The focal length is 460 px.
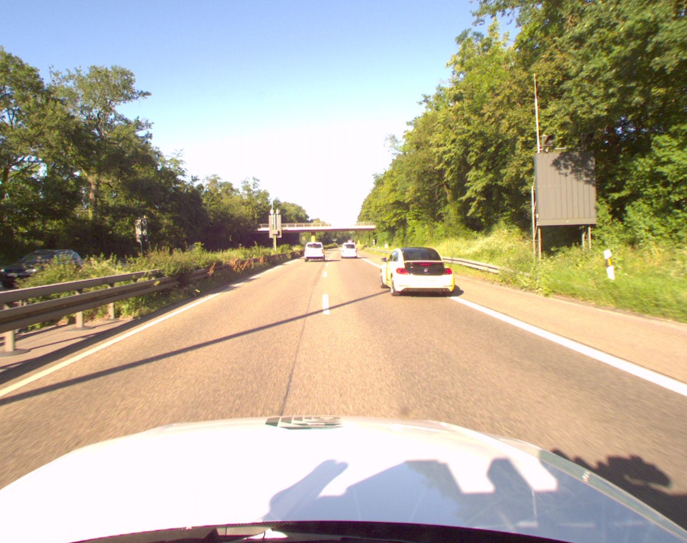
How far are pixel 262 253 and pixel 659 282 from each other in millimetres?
25718

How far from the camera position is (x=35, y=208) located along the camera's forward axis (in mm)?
30309

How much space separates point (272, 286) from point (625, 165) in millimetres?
12709

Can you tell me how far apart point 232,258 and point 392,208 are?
134ft

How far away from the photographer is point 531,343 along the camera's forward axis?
7.49 m

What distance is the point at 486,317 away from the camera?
10054mm

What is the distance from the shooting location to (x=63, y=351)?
631 centimetres

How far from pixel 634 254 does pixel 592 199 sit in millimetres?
3327

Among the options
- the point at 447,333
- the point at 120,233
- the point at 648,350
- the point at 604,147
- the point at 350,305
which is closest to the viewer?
the point at 648,350

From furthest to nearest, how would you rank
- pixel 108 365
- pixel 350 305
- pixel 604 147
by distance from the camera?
1. pixel 604 147
2. pixel 350 305
3. pixel 108 365

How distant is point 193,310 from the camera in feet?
34.7

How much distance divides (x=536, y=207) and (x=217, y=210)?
202 ft

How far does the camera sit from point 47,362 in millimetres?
5751

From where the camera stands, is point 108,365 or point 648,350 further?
point 648,350

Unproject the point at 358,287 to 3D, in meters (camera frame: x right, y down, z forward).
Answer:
(0.40, 0.53, 16.37)

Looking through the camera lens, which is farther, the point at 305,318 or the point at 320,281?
the point at 320,281

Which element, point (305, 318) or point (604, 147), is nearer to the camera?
point (305, 318)

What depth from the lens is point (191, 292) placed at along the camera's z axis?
13564 millimetres

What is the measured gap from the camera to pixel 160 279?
1190 centimetres

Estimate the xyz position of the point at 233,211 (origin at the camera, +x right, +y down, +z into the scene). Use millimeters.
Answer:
(-19368, -10188, 76800)

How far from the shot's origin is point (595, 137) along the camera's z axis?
20.4 meters

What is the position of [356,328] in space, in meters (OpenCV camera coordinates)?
(0.18, 1.00, 8.54)

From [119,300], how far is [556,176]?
15952 millimetres
